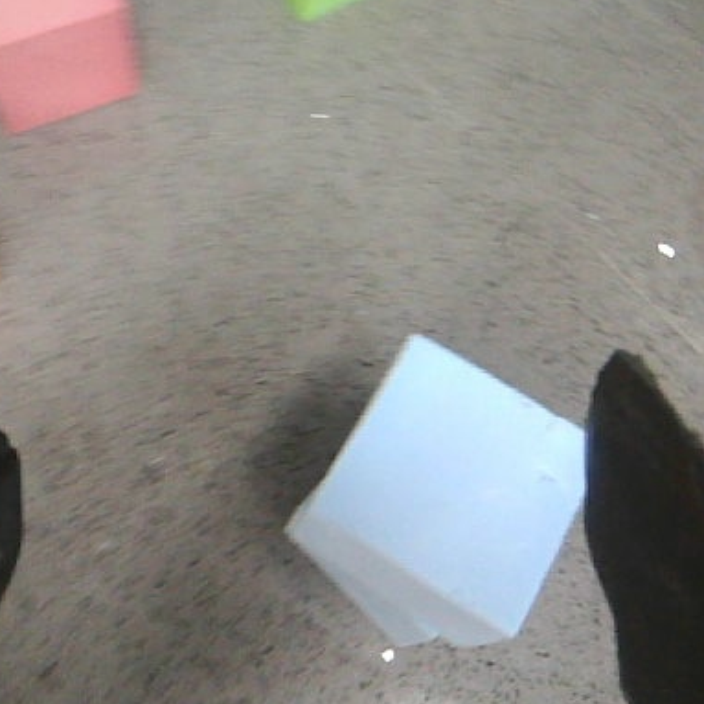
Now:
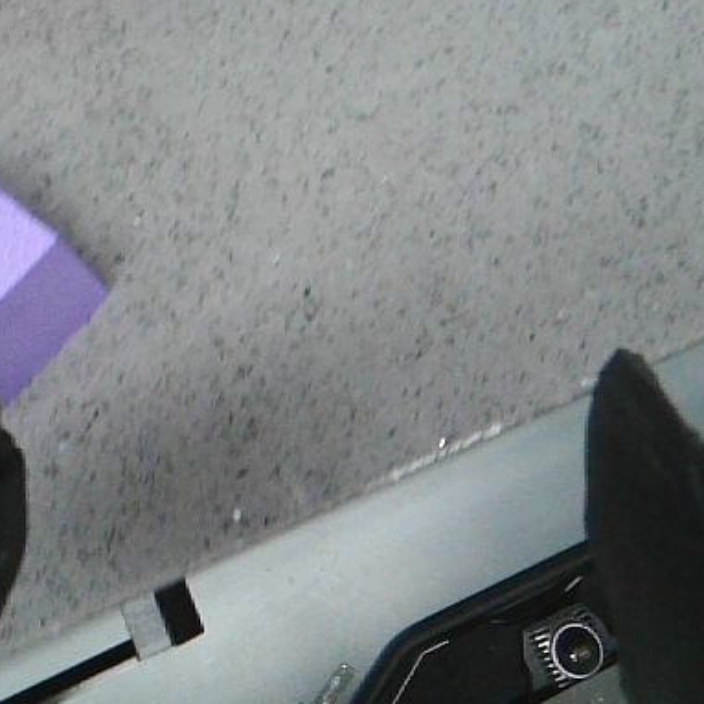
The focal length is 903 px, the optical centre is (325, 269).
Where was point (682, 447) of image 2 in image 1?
on the gripper
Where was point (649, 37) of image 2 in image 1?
out of view
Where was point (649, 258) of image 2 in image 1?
out of view
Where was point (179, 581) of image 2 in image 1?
out of view
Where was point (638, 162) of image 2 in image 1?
out of view
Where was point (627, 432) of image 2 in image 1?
on the gripper
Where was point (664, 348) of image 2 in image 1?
out of view
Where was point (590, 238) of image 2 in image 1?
out of view
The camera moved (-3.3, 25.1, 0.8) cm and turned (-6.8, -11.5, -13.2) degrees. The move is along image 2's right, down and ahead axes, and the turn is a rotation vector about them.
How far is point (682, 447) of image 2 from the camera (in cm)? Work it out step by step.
Match in image 1: it moves with the camera, so can't triangulate
Depth by eye ≈ 9.1 cm
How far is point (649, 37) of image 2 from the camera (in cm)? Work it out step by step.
Match in image 1: out of view, so can't triangulate
Depth by eye ≈ 31.1 cm
